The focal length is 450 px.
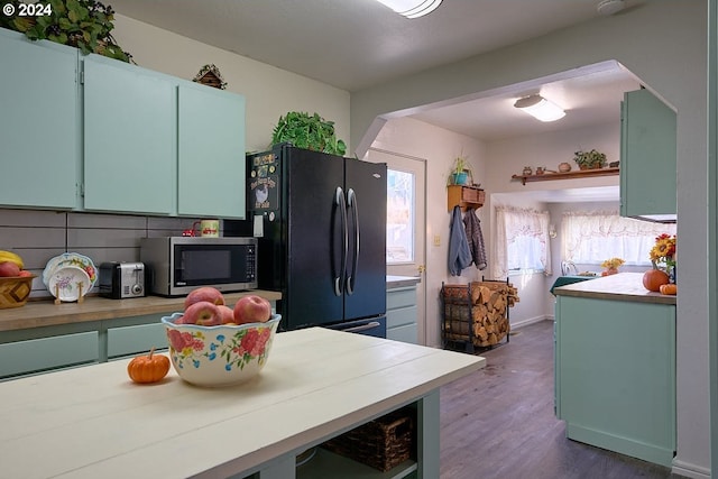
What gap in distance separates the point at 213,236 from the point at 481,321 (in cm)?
328

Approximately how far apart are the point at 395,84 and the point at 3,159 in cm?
261

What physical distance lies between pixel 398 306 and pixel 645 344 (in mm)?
1667

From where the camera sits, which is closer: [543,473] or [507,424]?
[543,473]

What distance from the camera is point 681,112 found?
2.28 meters

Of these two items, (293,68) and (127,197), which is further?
(293,68)

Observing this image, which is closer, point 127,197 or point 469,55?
point 127,197

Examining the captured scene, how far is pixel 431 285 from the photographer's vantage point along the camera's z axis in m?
5.04

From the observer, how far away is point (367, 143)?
388 cm

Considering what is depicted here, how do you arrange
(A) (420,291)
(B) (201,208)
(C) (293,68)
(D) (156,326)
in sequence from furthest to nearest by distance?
(A) (420,291), (C) (293,68), (B) (201,208), (D) (156,326)

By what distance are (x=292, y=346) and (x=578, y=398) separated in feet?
7.24

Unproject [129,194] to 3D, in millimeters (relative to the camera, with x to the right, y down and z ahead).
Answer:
(-1199, -235, 2332)

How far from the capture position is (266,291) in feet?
8.96

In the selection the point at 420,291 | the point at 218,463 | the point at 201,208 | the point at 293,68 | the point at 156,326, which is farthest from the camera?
the point at 420,291

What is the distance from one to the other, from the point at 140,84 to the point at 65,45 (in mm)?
356

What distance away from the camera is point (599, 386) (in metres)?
2.71

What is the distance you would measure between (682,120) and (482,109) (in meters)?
2.38

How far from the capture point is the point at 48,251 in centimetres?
231

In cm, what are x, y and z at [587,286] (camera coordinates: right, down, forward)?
(156, 32, 305)

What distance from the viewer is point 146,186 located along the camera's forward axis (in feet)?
7.85

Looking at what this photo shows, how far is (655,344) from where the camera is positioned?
8.17 feet

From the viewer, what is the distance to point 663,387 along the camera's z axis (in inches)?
97.1

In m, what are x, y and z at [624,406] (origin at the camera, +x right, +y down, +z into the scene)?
(1.55, 0.98, 2.62)
